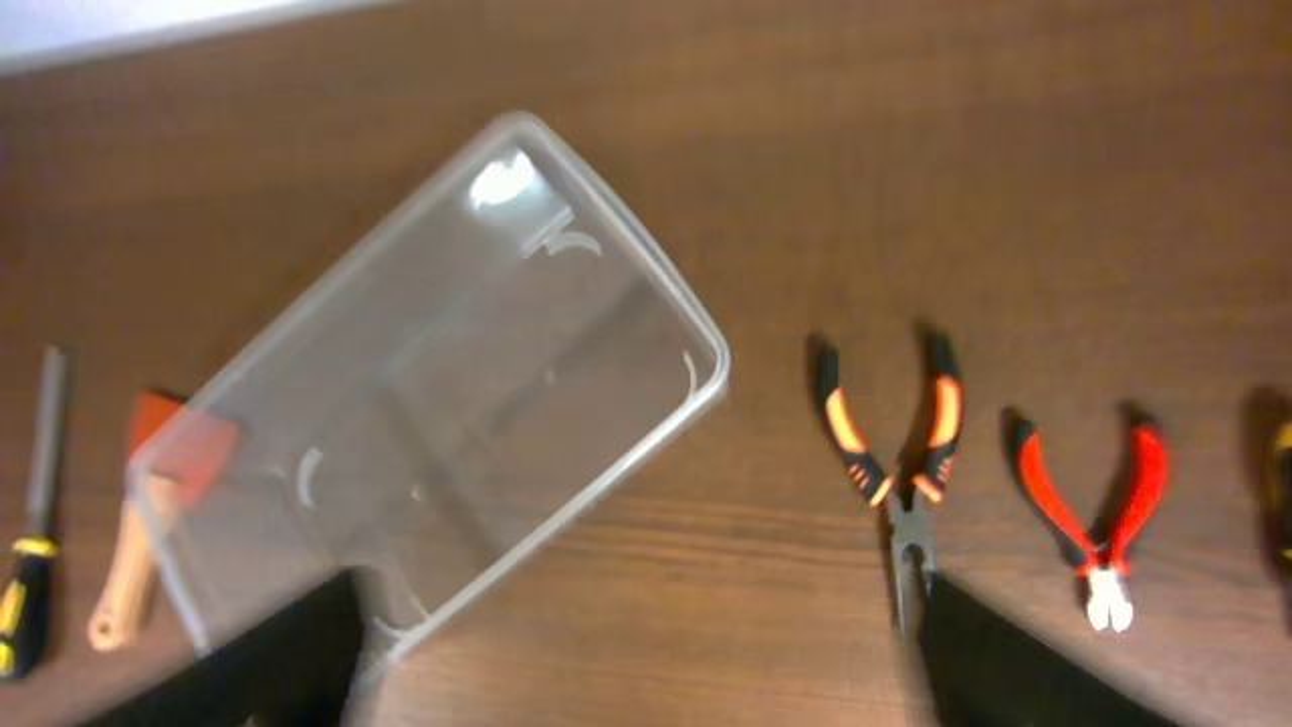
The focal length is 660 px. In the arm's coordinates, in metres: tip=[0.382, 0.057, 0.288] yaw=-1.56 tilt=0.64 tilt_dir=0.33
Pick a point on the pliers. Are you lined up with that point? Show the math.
Pliers: at (913, 552)
Where the gripper would land if lowered vertically: (761, 510)
Error right in the image: about 0.081 m
Error up in the image: about -0.021 m
Image right, in the arm's axes = (cos(yaw), sin(yaw)) = (cos(-1.56), sin(-1.56)) = (0.011, -1.000)
Image up, in the arm's axes = (-sin(yaw), cos(yaw)) = (1.000, 0.011)
Move = error right * image right + error up * image up = 0.081 * (0.011, -1.000) + (-0.021) * (1.000, 0.011) = (-0.020, -0.081) m
Target = tip + move = (0.382, 0.057) + (-0.020, -0.081) = (0.362, -0.024) m
Distance to move = sqrt((-0.020)^2 + (-0.081)^2) = 0.083 m
Lined up (within 0.02 m)? 0.083 >= 0.02, so no
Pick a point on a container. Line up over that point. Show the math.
Container: at (495, 356)
Where the gripper would land if lowered vertically: (761, 510)
Error right in the image: about -0.173 m
Error up in the image: about 0.099 m
Image right, in the arm's axes = (cos(yaw), sin(yaw)) = (cos(-1.56), sin(-1.56)) = (0.011, -1.000)
Image up, in the arm's axes = (-sin(yaw), cos(yaw)) = (1.000, 0.011)
Move = error right * image right + error up * image up = -0.173 * (0.011, -1.000) + 0.099 * (1.000, 0.011) = (0.097, 0.174) m
Target = tip + move = (0.382, 0.057) + (0.097, 0.174) = (0.479, 0.231) m
Distance to move = sqrt(0.097^2 + 0.174^2) = 0.199 m
Lined up before the move (within 0.02 m)? 0.199 >= 0.02, so no
